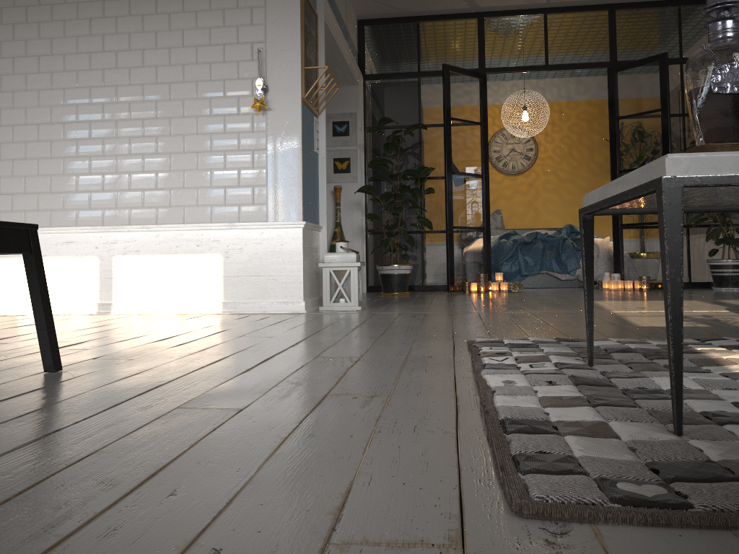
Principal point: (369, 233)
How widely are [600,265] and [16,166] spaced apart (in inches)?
221

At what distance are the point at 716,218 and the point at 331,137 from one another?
390 cm

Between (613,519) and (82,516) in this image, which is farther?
(82,516)

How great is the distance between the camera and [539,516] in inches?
31.1

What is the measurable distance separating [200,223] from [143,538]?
3.61m

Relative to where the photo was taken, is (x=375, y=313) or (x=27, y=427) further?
(x=375, y=313)

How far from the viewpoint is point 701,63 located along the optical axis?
1.22m

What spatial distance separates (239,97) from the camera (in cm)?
425

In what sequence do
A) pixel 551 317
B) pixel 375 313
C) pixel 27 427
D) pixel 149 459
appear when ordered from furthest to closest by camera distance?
pixel 375 313, pixel 551 317, pixel 27 427, pixel 149 459

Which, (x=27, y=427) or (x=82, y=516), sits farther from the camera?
(x=27, y=427)

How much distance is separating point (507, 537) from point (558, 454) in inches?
11.4

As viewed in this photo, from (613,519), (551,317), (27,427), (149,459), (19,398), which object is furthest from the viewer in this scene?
(551,317)

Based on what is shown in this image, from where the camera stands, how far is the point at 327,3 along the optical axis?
195 inches

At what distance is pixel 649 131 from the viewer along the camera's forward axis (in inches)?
249

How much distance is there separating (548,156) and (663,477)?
29.0 ft

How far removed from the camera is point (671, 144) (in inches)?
243

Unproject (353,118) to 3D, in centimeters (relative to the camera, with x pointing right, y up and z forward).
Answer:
(-17, 123, 685)

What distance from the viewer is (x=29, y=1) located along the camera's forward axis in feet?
14.6

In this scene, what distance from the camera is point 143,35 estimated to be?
171 inches

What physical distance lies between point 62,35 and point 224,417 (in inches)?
156

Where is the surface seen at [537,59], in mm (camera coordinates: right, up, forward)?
(1784, 1849, 6788)

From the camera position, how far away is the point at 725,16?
4.01 ft

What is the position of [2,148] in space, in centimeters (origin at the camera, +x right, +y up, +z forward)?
(-255, 59, 444)
